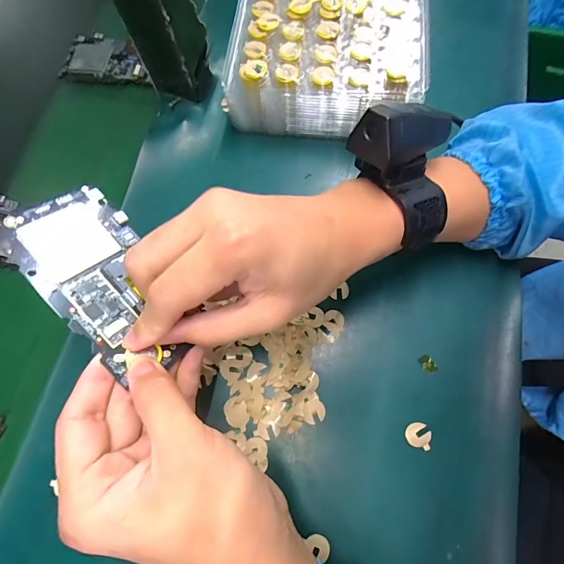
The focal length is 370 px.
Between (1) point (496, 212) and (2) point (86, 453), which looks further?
(1) point (496, 212)

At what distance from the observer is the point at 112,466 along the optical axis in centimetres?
18.0

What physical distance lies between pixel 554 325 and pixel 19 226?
1.736 ft

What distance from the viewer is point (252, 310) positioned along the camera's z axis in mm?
204

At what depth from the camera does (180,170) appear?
35.0 centimetres

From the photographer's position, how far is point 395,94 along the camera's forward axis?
0.30 meters

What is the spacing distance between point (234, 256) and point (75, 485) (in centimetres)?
12.6

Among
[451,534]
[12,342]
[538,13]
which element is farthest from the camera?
[538,13]

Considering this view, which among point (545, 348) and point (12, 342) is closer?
point (12, 342)

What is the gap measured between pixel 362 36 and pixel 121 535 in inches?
15.32

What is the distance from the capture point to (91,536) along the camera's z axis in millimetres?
161

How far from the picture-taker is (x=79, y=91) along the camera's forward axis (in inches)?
15.95

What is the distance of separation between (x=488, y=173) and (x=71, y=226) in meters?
0.28

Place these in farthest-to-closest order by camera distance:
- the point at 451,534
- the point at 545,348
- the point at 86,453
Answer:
the point at 545,348, the point at 451,534, the point at 86,453

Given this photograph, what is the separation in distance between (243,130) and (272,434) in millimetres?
278

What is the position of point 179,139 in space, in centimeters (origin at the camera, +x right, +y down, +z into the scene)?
(-9.8, -13.6, 35.9)

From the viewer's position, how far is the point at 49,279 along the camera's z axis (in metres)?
0.21

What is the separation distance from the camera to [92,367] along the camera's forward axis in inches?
8.07

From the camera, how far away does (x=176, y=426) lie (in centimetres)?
17.5

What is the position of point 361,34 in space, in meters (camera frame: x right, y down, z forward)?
(0.070, -0.216, 0.322)

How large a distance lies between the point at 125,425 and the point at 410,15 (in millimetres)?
394

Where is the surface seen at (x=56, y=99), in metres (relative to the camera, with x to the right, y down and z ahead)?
(-0.239, -0.194, 0.405)

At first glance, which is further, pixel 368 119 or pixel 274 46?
pixel 274 46
